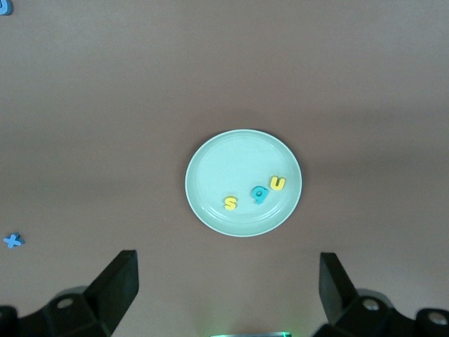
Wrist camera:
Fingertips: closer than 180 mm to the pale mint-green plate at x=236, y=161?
No.

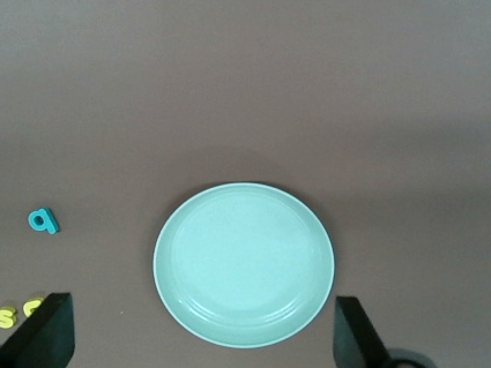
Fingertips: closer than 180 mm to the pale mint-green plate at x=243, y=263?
No.

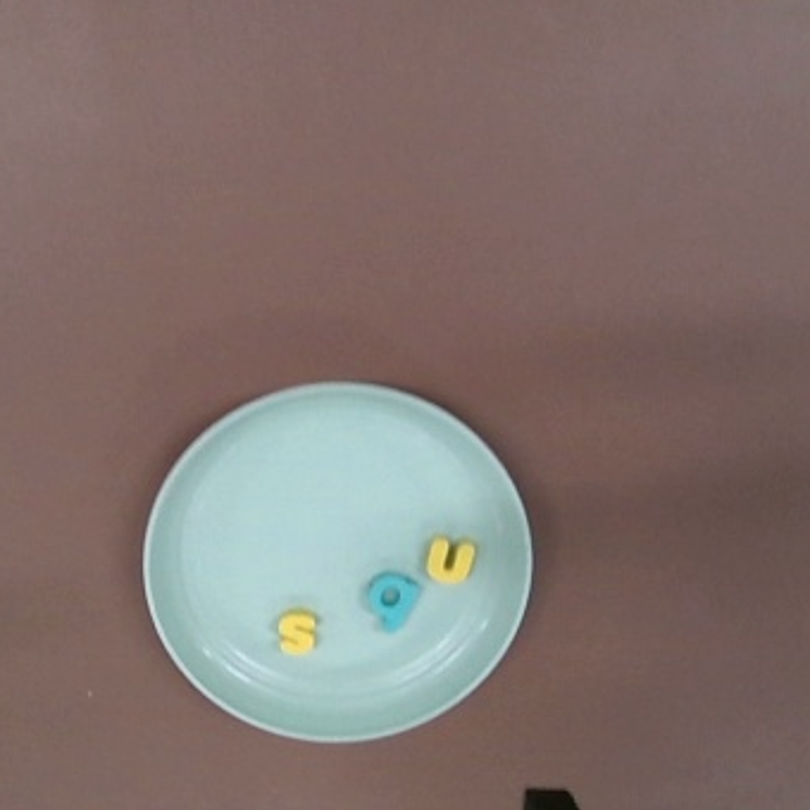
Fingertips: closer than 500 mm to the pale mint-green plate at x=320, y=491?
Yes.

